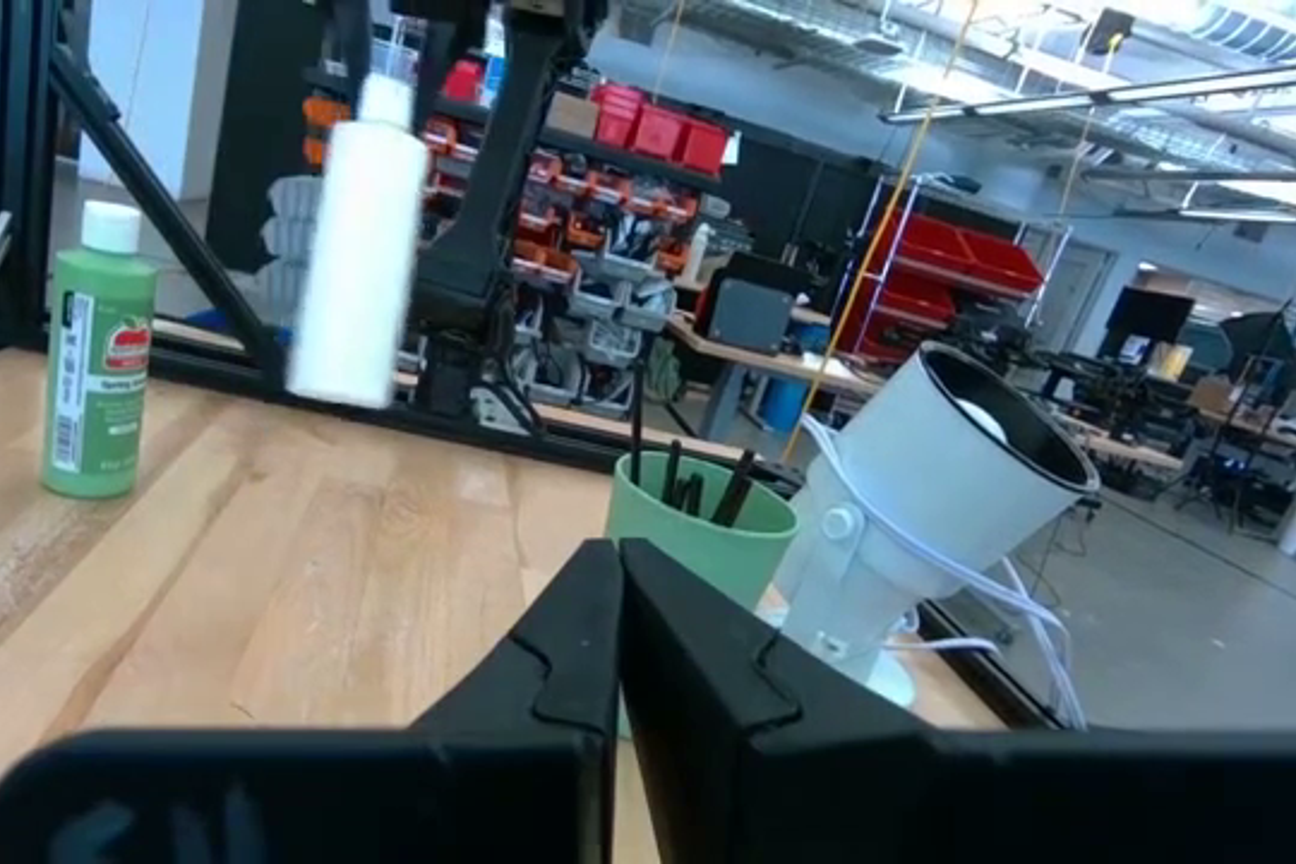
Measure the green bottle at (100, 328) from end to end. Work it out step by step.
True size: about 16.3 cm
Endpoints: (92, 498), (107, 203)
Apparent size = sqrt((107 - 92)^2 + (498 - 203)^2) = 295 px
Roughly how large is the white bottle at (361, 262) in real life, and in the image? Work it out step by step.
True size: about 15.9 cm
Endpoints: (337, 402), (393, 80)
Apparent size = sqrt((393 - 337)^2 + (402 - 80)^2) = 327 px
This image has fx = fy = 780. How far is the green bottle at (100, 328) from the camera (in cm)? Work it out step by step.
Distance from the camera = focal length * true size / apparent size = 780 * 16.3 / 295 = 43.1 cm
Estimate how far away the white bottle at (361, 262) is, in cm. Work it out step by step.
Distance from the camera = focal length * true size / apparent size = 780 * 15.9 / 327 = 37.9 cm
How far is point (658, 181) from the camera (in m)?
2.15
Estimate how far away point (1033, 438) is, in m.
0.41
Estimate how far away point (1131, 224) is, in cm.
486.2
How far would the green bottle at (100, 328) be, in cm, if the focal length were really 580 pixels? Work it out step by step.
Distance from the camera = focal length * true size / apparent size = 580 * 16.3 / 295 = 32.0 cm
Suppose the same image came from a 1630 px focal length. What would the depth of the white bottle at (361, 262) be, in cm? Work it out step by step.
Distance from the camera = focal length * true size / apparent size = 1630 * 15.9 / 327 = 79.3 cm
